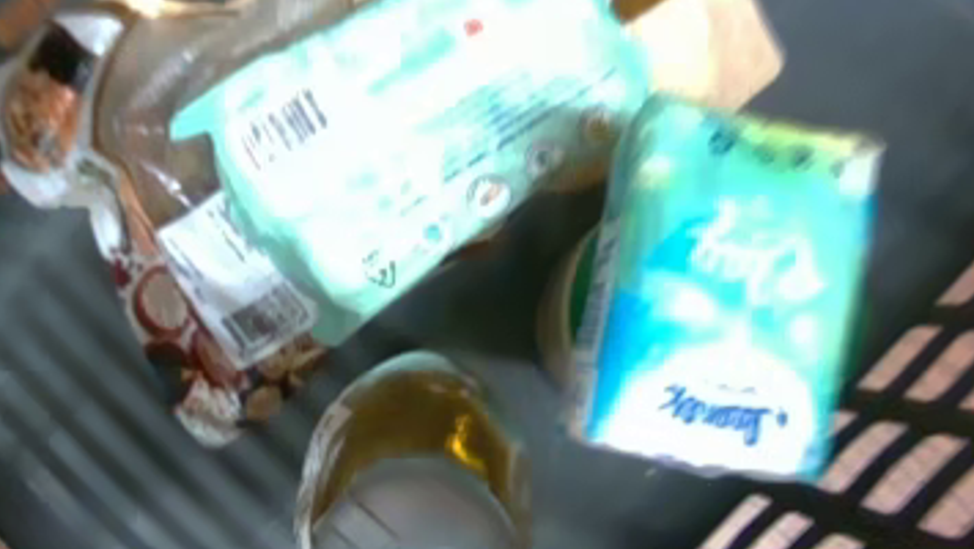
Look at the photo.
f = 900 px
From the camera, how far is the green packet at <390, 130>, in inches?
It's 9.5 inches away.
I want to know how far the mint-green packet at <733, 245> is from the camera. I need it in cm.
It's about 18.2 centimeters away.
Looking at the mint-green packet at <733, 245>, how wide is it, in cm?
About 5.3 centimeters.
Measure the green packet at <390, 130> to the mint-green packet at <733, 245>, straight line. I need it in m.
0.100 meters
